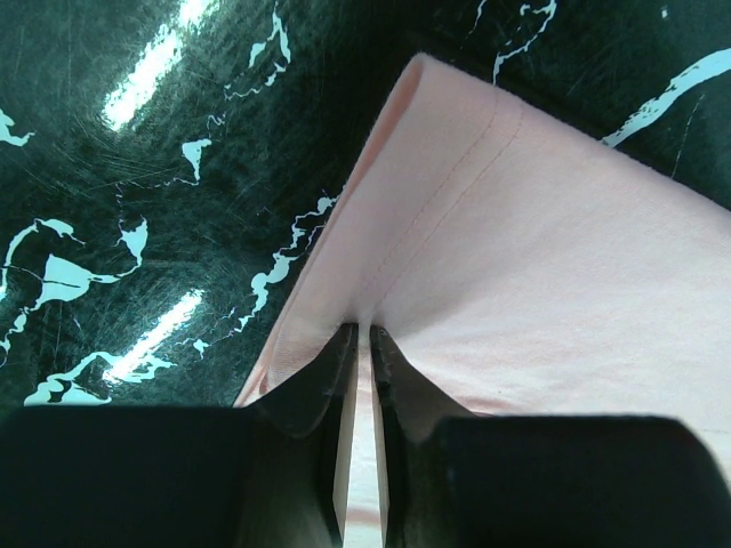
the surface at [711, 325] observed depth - 6 in
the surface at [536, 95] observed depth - 4 in
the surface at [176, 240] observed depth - 5 in
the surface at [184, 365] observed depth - 6 in
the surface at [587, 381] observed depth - 7 in
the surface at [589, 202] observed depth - 5 in
